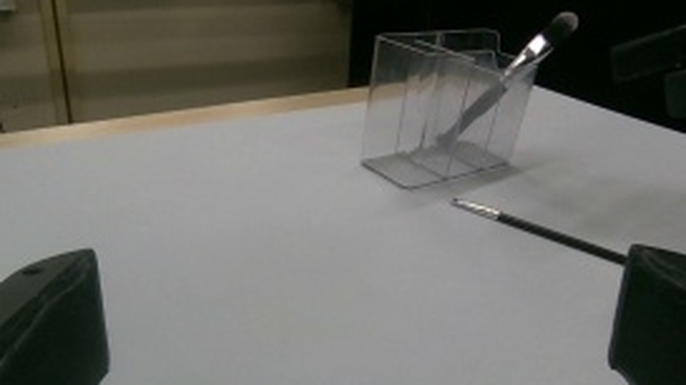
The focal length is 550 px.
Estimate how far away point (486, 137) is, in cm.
42.0
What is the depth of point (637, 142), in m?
0.54
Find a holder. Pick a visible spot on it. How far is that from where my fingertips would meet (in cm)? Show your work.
Where the fingertips would meet: pixel (354, 265), depth ≈ 11.2 cm
Holder: pixel (451, 109), depth ≈ 38.2 cm
Ahead = object depth − fingertip depth = 38.2 − 11.2 = 27.0 cm
Right of the fingertips ≈ 9.4 cm
Down from the fingertips ≈ -9.4 cm
Straight-line distance = √(ahead² + right² + down²) = √(27.0² + 9.4² + (-9.4)²) = 30.1 cm
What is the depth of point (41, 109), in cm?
144.2
